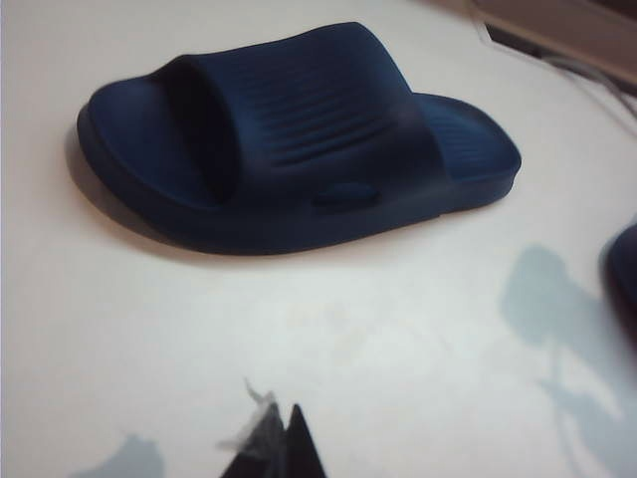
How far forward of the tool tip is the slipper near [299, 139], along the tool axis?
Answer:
~133 mm
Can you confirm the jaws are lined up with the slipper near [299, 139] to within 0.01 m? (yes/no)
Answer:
no
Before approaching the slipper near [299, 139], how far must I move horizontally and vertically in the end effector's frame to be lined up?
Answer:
left 5 mm / up 21 mm
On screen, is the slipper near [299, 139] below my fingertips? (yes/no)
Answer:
no
